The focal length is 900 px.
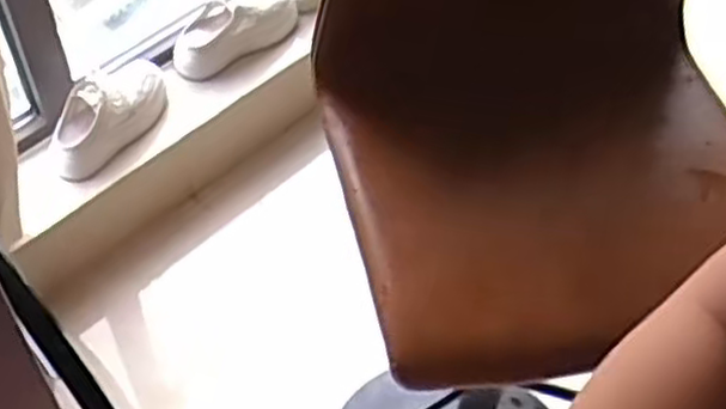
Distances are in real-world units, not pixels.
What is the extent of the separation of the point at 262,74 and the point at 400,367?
1125mm

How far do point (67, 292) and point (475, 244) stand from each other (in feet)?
3.646

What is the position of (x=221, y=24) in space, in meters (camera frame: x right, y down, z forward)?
(-0.265, -0.342, 1.670)

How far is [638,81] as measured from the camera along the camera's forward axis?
97.2 centimetres

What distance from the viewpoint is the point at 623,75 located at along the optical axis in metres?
0.968

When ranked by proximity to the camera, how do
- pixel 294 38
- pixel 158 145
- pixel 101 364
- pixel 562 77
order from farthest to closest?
pixel 101 364
pixel 294 38
pixel 158 145
pixel 562 77

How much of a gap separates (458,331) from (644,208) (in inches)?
7.55

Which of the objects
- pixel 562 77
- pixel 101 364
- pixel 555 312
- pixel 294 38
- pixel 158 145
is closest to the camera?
pixel 555 312

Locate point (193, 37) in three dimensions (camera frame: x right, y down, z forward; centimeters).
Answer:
(-31.9, -31.5, 165.9)

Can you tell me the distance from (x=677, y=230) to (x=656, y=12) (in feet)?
0.820

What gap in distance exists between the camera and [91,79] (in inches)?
59.64

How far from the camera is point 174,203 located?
1693mm

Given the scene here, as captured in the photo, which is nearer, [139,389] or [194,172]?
[194,172]

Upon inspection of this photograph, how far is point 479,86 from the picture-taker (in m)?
0.982

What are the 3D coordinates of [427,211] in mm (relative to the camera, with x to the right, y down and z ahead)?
(55, 5, 797)

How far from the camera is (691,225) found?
79.6cm

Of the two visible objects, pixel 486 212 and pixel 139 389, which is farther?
pixel 139 389

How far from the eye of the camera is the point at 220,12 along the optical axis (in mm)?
1673

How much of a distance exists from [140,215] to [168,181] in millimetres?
93

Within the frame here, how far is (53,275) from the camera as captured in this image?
1623 millimetres

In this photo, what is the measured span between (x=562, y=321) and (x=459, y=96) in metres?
0.298

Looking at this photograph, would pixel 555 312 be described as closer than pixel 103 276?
Yes

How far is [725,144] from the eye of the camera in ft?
2.812
